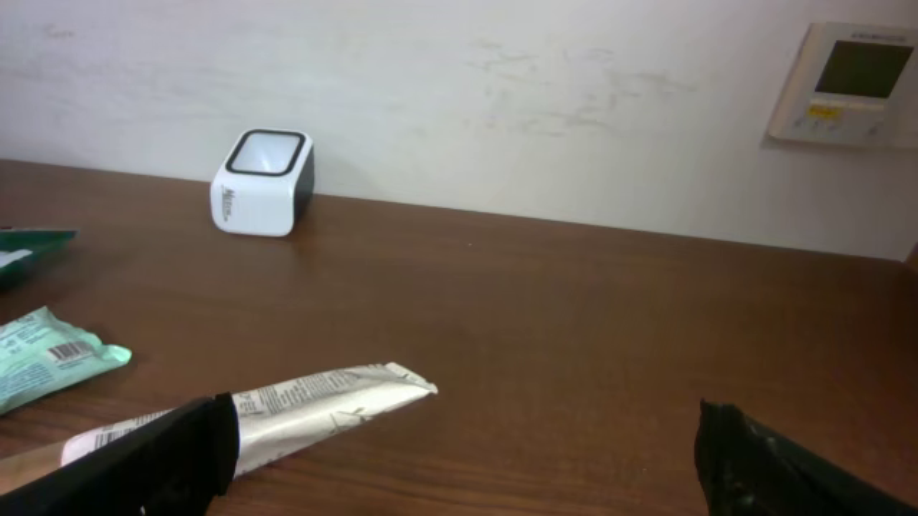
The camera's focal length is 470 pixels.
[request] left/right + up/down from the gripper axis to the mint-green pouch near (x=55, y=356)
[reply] left: 10.3 inches, down: 4.4 inches
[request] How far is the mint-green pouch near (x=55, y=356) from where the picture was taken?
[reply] 11.8 inches
